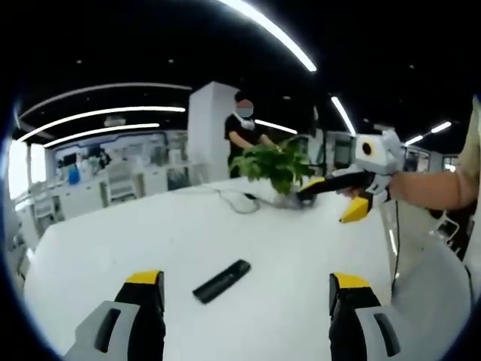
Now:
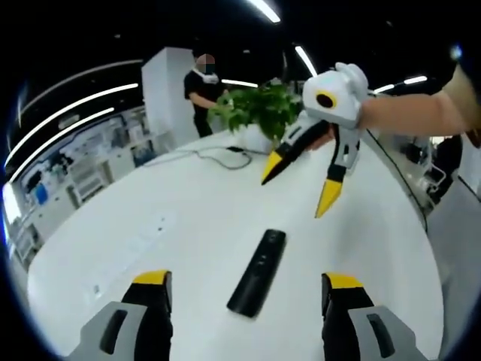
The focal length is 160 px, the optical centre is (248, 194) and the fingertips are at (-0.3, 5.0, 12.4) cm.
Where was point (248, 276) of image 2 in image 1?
[216, 280]
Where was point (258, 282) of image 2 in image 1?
[220, 286]
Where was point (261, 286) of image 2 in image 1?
[221, 289]
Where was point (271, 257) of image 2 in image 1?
[235, 277]
